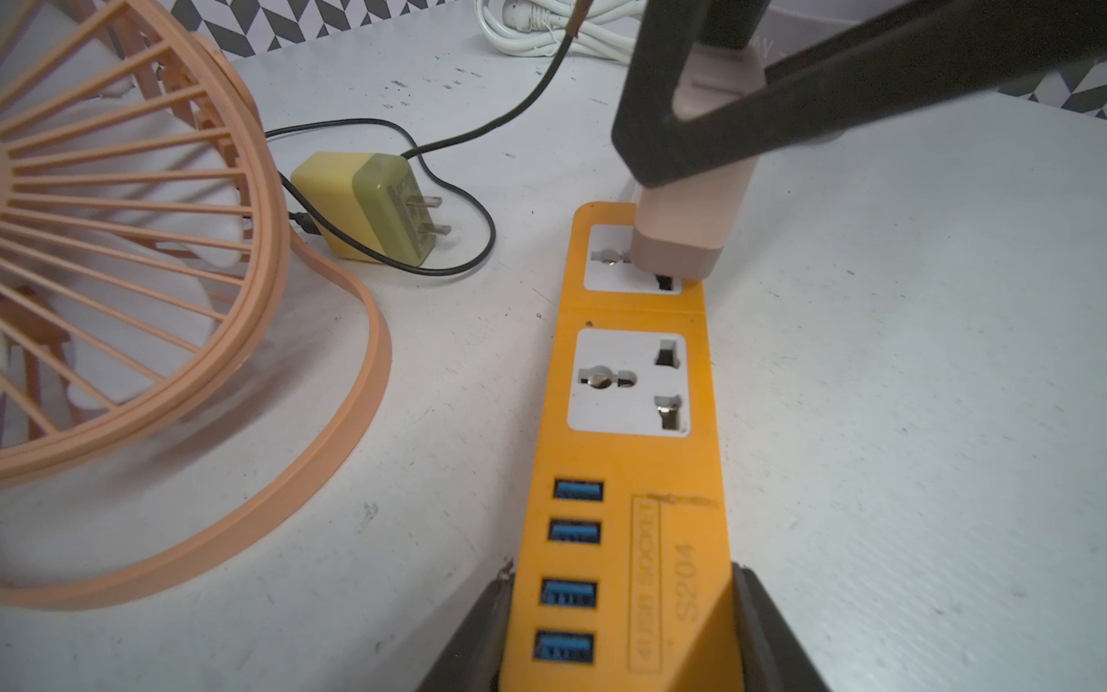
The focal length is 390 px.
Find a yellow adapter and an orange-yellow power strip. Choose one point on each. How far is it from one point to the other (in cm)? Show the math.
Yellow adapter: pixel (363, 188), depth: about 17.3 cm
Orange-yellow power strip: pixel (624, 578), depth: about 9.0 cm
Offset across the image: about 15.7 cm
Depth offset = 17.3 - 9.0 = 8.3 cm
Straight-line distance = sqrt(offset across the image^2 + depth offset^2) = sqrt(15.7^2 + 8.3^2) = 17.8 cm
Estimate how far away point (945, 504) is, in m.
0.128
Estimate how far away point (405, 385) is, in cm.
16.0
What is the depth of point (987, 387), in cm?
15.3
